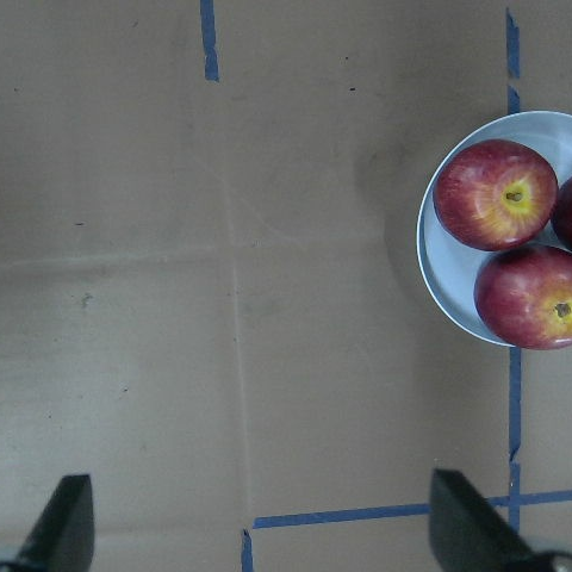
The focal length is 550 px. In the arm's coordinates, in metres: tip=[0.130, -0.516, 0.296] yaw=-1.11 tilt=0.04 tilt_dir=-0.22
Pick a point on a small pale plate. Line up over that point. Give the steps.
Small pale plate: at (563, 137)
Where the gripper would land: (226, 332)
Error right in the image ≈ 0.263 m
Error up in the image ≈ 0.148 m
Image right, in the arm's axes = (cos(yaw), sin(yaw)) = (cos(-1.11), sin(-1.11)) = (0.445, -0.896)
Image up, in the arm's axes = (-sin(yaw), cos(yaw)) = (0.896, 0.445)
Move = error right · image right + error up · image up = 0.263 · (0.445, -0.896) + 0.148 · (0.896, 0.445) = (0.250, -0.170) m
Target = tip + move = (0.130, -0.516) + (0.250, -0.170) = (0.380, -0.686) m
Length of the move = √(0.250² + (-0.170)²) = 0.302 m
Lined up to begin with (within 0.02 m)? 0.302 ≥ 0.02, so no
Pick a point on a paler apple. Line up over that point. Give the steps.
Paler apple: at (496, 190)
Where the gripper would land: (226, 332)
Error right in the image ≈ 0.181 m
Error up in the image ≈ 0.103 m
Image right, in the arm's axes = (cos(yaw), sin(yaw)) = (cos(-1.11), sin(-1.11)) = (0.445, -0.896)
Image up, in the arm's axes = (-sin(yaw), cos(yaw)) = (0.896, 0.445)
Move = error right · image right + error up · image up = 0.181 · (0.445, -0.896) + 0.103 · (0.896, 0.445) = (0.173, -0.116) m
Target = tip + move = (0.130, -0.516) + (0.173, -0.116) = (0.303, -0.632) m
Length of the move = √(0.173² + (-0.116)²) = 0.208 m
Lined up to begin with (within 0.02 m)? 0.208 ≥ 0.02, so no
